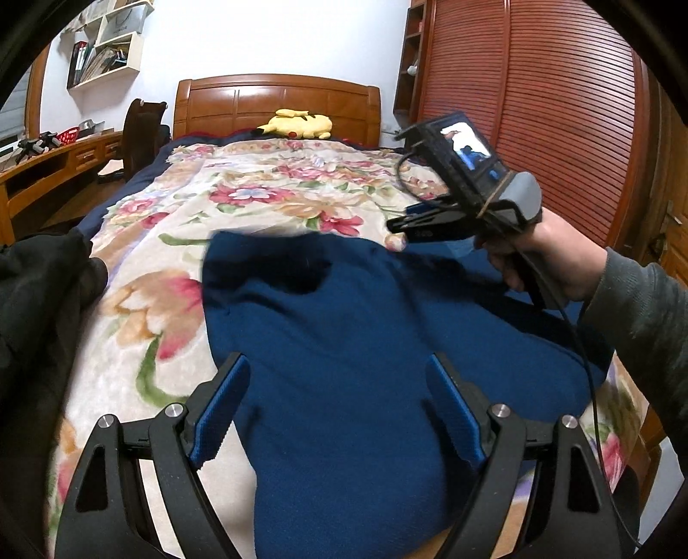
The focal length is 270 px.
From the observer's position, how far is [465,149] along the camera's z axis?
0.617ft

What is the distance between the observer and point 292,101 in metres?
1.413

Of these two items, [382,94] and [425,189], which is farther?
[382,94]

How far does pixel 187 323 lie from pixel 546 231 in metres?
0.352

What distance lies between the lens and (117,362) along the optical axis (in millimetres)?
173

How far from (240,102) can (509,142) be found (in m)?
1.553

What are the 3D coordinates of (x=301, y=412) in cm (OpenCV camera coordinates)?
(-2.4, 8.5, 16.7)

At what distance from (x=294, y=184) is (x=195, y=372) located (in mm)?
626

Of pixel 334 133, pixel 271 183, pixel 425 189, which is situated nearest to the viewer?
pixel 271 183

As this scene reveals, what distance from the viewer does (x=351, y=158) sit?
123.6 cm

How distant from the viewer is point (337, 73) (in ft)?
4.697

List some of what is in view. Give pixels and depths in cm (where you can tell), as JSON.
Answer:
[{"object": "yellow plush toy", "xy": [301, 125], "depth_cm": 136.6}, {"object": "dark blue garment", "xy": [344, 323], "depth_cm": 23.3}, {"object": "desk", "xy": [52, 168]}, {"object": "flowered bedspread", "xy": [241, 202], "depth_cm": 52.2}, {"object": "dark green-black garment", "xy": [39, 293]}, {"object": "slatted wardrobe", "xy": [538, 108]}]

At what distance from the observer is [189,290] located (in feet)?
0.882

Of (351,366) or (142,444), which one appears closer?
(142,444)

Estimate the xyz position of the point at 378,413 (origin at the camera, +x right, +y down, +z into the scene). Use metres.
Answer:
(0.029, 0.087, 0.169)

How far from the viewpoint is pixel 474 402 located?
83 millimetres

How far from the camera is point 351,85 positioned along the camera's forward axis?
148.1 centimetres

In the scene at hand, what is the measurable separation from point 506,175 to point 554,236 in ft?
0.241
